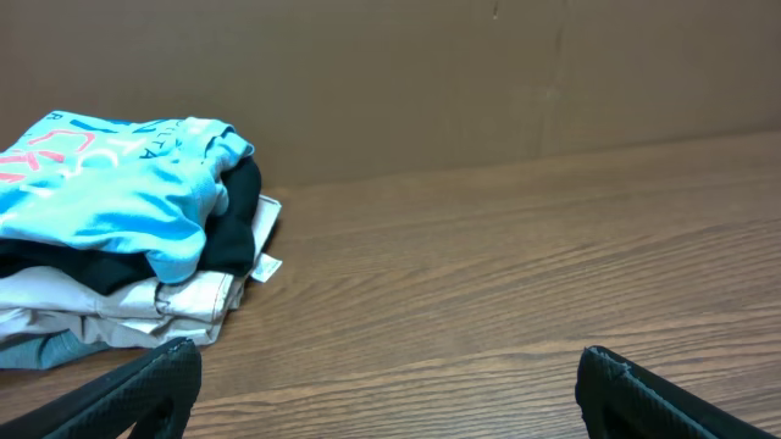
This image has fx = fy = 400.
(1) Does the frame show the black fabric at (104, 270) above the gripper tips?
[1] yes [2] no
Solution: [1] yes
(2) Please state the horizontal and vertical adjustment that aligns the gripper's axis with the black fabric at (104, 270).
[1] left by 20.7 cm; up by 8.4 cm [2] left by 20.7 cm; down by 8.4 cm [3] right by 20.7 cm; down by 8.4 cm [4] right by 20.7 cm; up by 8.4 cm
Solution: [2] left by 20.7 cm; down by 8.4 cm
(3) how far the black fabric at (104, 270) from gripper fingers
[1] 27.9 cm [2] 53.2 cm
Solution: [1] 27.9 cm
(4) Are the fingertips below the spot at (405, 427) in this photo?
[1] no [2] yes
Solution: [1] no
